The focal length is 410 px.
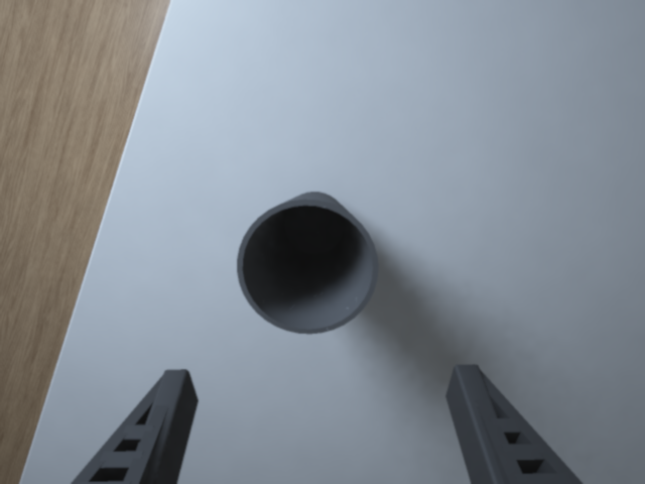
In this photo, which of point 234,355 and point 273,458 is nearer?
point 234,355

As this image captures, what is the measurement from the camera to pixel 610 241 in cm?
31.4

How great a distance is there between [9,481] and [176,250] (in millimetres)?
1384

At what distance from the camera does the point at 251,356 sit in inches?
13.55

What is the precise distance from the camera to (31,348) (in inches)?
42.70

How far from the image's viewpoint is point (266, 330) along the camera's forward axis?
33.8 cm

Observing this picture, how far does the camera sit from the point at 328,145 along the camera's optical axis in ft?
0.98

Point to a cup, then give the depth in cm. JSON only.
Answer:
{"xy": [307, 264], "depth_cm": 29.6}

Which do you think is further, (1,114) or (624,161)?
(1,114)

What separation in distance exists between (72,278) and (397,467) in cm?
97.2

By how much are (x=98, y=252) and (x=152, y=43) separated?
0.74 m

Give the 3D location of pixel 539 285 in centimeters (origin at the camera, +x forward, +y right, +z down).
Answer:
(32.4, 17.3, 3.5)

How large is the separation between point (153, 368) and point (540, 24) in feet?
1.30

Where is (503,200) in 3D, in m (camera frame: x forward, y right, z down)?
(0.307, 0.137, -0.032)

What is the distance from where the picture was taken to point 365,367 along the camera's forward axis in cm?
34.5

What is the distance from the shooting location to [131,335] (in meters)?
0.34

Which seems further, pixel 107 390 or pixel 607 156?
pixel 107 390

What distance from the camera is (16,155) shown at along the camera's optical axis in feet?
3.13
